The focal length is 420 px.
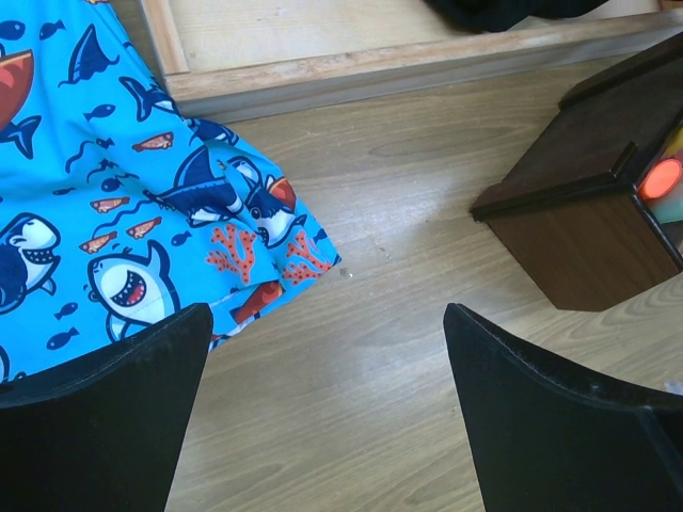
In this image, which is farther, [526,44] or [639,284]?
[526,44]

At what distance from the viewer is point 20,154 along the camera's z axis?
241 millimetres

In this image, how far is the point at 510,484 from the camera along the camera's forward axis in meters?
0.093

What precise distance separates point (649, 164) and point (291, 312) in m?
0.254

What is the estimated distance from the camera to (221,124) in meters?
0.312

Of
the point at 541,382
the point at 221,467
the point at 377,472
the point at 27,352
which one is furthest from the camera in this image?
the point at 377,472

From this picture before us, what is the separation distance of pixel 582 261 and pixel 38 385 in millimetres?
351

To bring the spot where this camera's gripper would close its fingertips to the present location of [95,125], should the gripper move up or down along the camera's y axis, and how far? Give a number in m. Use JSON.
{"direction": "up", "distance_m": 0.097}

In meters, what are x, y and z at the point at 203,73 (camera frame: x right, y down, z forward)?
(-0.088, -0.118, 0.260)

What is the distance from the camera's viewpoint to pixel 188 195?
0.268 m

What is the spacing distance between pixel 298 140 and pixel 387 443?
9.96 inches

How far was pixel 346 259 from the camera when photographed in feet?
1.102

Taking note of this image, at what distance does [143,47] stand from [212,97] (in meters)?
0.086

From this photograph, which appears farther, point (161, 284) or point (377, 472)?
point (377, 472)

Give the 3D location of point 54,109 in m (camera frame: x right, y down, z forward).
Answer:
(-0.165, -0.087, 0.236)

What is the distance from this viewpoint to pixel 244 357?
1.000 feet

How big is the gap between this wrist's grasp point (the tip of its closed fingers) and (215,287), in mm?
168

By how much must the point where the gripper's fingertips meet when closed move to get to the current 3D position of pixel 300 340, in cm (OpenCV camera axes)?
(-2.7, 4.2, 17.0)

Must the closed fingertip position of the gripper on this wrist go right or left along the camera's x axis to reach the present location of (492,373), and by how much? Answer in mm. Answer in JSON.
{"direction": "right", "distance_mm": 43}

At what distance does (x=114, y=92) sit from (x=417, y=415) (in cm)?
31.6

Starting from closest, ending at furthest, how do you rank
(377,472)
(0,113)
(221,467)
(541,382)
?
(541,382) → (0,113) → (221,467) → (377,472)

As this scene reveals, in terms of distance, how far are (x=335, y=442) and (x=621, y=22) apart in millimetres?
453

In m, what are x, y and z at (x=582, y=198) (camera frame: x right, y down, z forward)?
(0.160, -0.042, 0.279)

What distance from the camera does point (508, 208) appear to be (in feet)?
1.109

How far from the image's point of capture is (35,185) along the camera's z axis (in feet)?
0.827

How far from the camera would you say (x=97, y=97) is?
0.780ft
